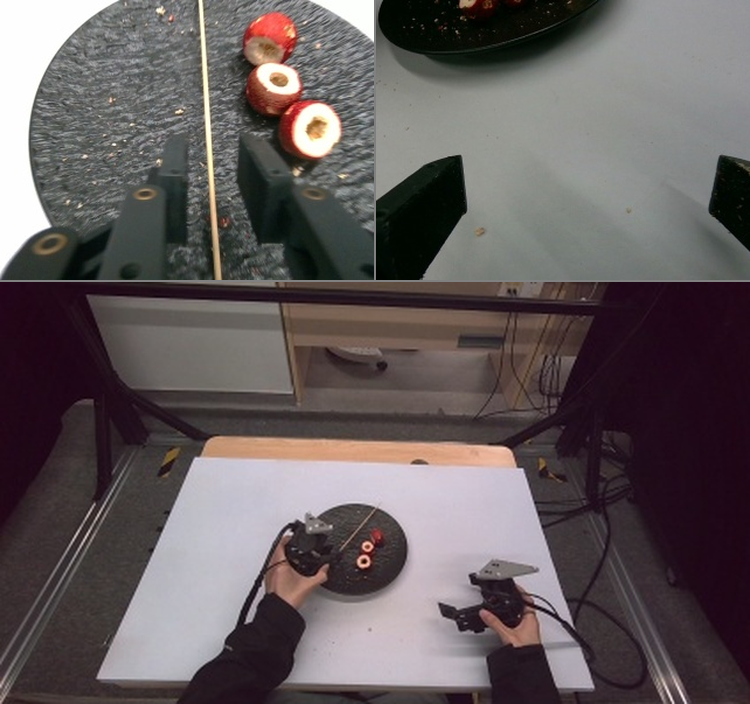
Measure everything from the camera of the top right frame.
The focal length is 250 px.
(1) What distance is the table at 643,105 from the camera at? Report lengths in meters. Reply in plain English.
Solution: The camera sees the table at 643,105 at a depth of 0.141 m.
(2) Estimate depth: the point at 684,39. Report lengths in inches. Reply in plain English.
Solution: The z-distance from the camera to the point at 684,39 is 6.5 in.
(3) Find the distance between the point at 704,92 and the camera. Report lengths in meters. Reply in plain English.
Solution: The camera is separated from the point at 704,92 by 0.139 m.
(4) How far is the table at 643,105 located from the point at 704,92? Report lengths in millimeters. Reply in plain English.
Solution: The estimated distance from the point at 704,92 to the table at 643,105 is 35 mm.
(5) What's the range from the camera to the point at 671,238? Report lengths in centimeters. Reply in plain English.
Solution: Seen from the camera, the point at 671,238 lies at a depth of 10.2 cm.
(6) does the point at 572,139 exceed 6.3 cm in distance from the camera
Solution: Yes.
